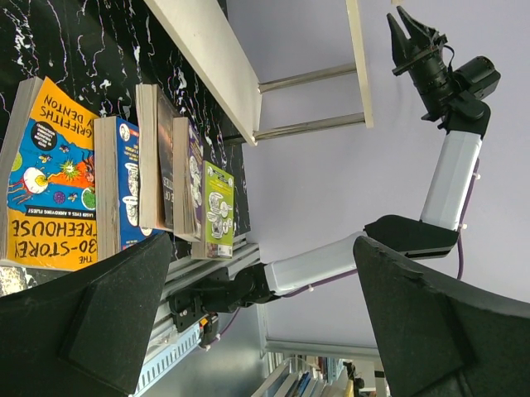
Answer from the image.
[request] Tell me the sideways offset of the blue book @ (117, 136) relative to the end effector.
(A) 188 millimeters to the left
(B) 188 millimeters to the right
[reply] (A)
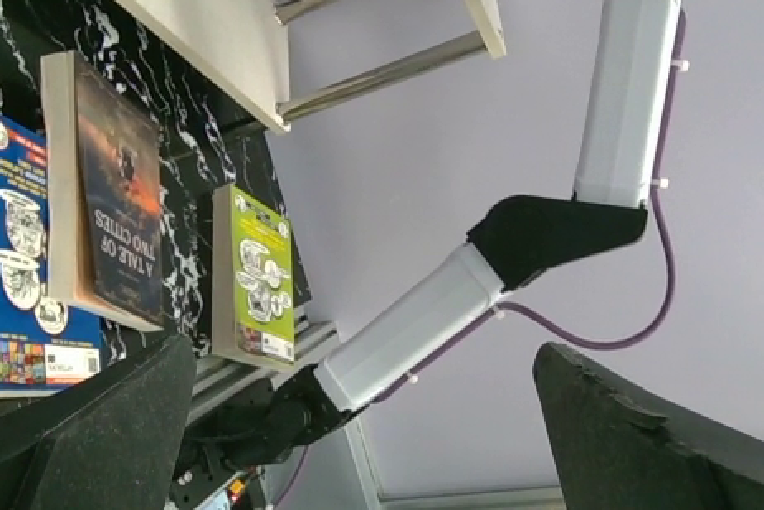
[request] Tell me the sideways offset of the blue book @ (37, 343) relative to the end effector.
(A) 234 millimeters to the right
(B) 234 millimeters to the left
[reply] (B)
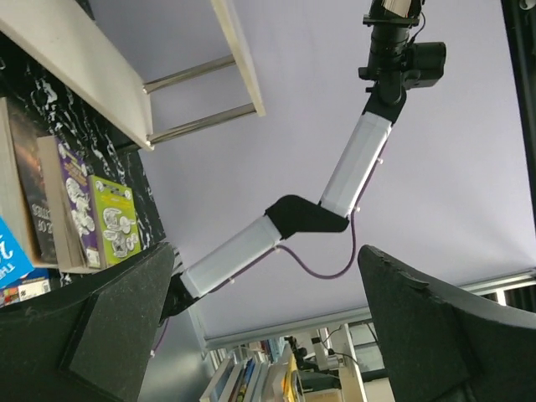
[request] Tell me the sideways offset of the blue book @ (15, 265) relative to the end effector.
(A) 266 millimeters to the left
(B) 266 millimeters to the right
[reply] (A)
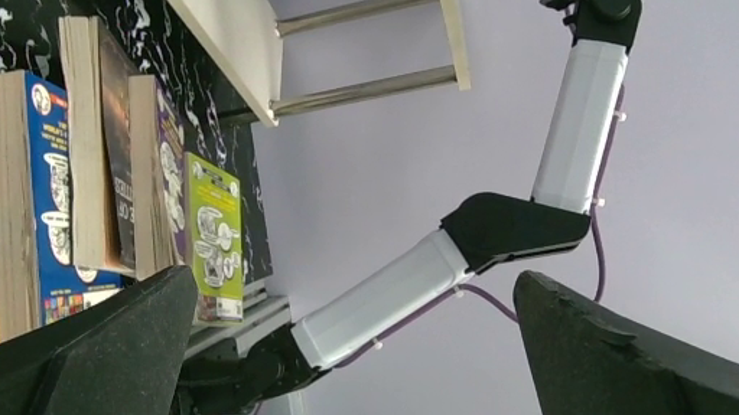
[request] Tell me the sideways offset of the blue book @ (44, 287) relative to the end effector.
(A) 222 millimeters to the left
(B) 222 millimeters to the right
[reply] (A)
